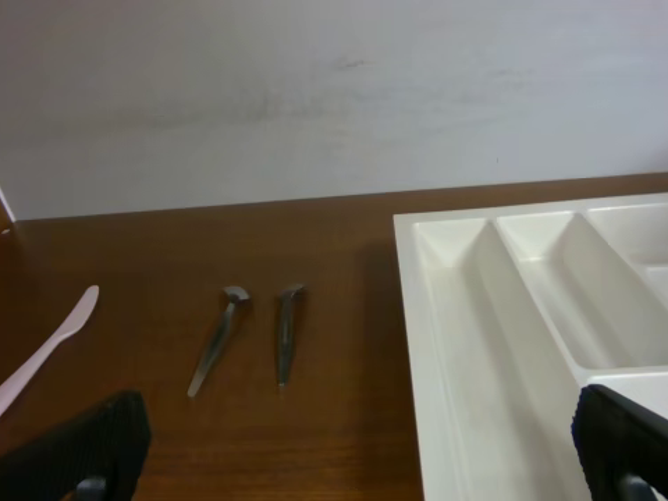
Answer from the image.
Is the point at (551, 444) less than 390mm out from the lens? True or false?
True.
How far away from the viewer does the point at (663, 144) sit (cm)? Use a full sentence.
In this image, the depth of the point at (663, 144) is roughly 55.9cm.
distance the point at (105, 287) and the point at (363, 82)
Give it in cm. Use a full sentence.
The real-world distance between the point at (105, 287) and the point at (363, 82) is approximately 37.7cm.
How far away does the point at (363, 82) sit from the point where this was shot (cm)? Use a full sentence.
The point at (363, 82) has a depth from the camera of 55.9cm.
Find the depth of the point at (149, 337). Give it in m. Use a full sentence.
The point at (149, 337) has a depth from the camera of 0.402m.
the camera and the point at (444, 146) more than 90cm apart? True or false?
False.
